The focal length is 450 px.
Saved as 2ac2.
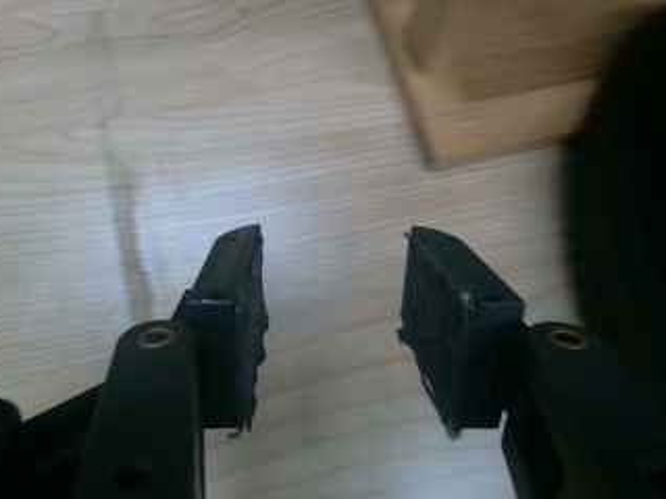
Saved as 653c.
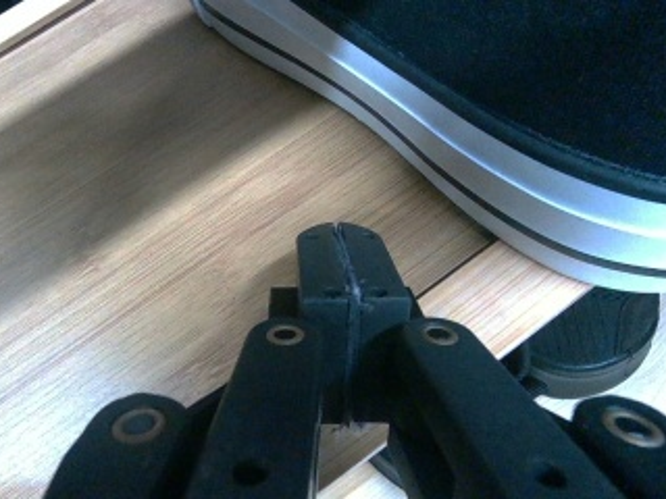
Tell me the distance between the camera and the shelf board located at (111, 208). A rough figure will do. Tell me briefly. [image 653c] Roughly 14 cm from the viewpoint.
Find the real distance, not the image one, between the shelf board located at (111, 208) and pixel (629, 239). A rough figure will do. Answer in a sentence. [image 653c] That's roughly 14 cm.
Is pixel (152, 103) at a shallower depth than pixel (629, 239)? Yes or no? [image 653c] no
